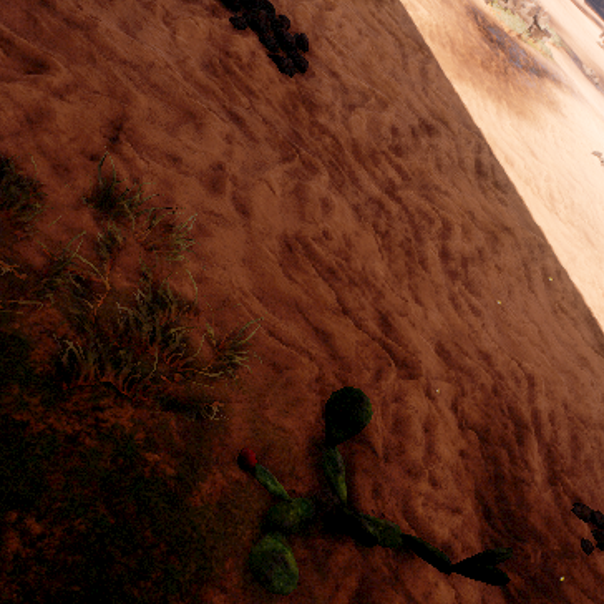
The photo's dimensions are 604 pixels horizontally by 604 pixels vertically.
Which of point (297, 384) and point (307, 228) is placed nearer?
point (297, 384)

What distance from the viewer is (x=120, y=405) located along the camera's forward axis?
1678 millimetres

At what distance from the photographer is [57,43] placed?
2.60m

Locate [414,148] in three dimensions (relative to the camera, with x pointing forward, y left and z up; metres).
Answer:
(4.64, -0.98, 1.29)

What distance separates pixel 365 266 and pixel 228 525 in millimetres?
1722

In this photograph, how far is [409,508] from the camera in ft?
6.44

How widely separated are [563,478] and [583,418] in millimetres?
813

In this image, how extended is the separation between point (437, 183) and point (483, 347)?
1776 millimetres

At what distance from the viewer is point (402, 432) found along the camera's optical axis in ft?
7.27

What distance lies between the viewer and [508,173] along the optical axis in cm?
561

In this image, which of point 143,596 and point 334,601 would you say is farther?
point 334,601

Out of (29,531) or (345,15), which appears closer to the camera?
(29,531)

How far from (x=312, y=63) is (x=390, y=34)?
6.91ft

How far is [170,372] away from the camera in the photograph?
5.95ft

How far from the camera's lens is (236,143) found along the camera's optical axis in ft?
9.37

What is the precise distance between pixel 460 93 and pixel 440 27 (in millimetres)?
1865

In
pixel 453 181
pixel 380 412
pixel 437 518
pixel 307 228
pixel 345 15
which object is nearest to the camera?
pixel 437 518

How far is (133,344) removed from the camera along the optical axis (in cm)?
176

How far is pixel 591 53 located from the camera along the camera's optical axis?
1626 cm

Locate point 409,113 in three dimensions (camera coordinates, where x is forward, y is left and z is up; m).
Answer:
(5.07, -1.02, 1.71)

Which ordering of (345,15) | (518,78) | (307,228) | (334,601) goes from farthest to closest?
1. (518,78)
2. (345,15)
3. (307,228)
4. (334,601)

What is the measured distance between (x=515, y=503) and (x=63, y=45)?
114 inches

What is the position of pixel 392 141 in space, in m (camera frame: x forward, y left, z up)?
(4.50, -0.77, 1.29)
